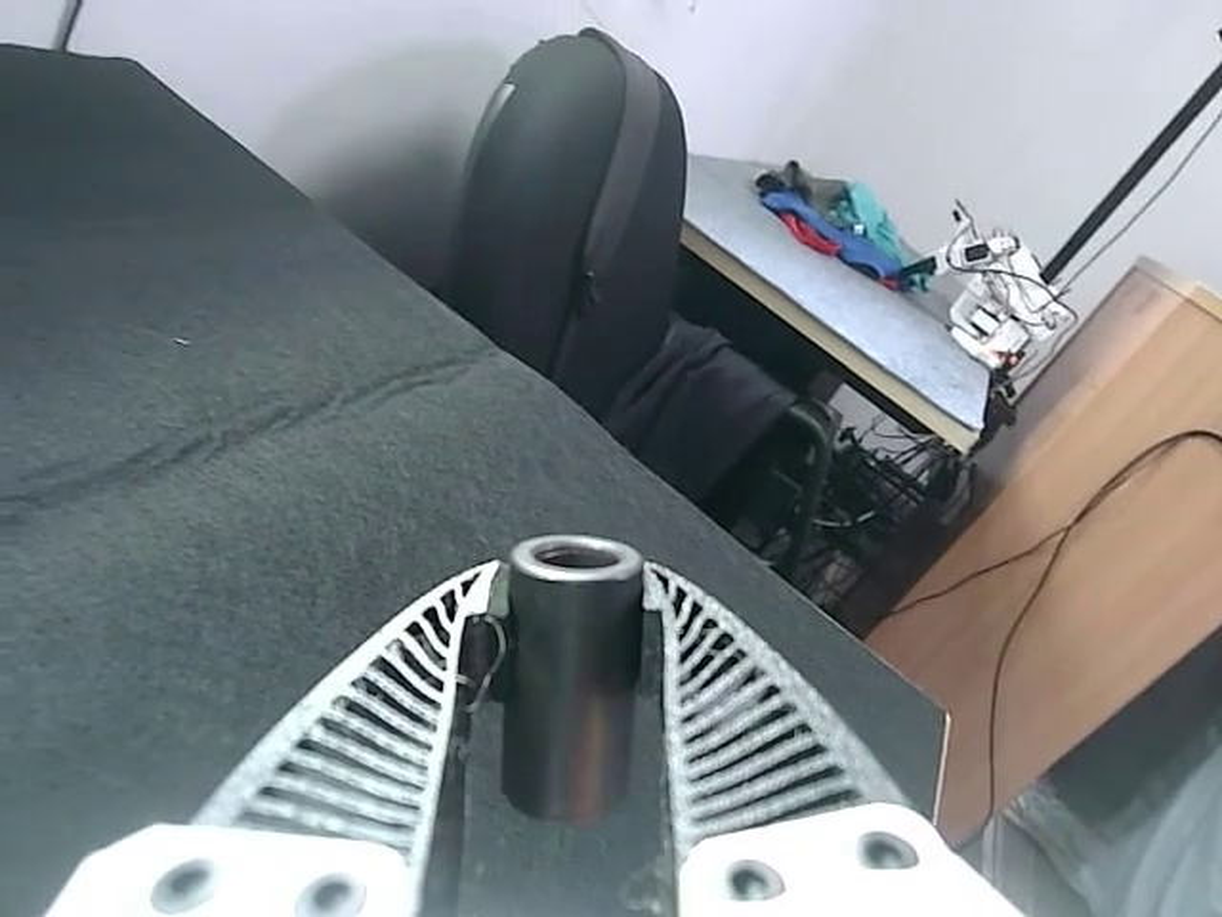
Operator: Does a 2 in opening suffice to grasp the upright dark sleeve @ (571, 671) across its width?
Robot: yes
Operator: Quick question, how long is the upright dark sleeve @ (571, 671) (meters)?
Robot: 0.040 m
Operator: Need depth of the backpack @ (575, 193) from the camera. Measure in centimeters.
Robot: 60.8 cm
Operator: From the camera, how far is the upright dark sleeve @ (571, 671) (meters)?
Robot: 0.119 m
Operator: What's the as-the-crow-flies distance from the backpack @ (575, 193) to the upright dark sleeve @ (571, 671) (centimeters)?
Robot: 53.2 cm
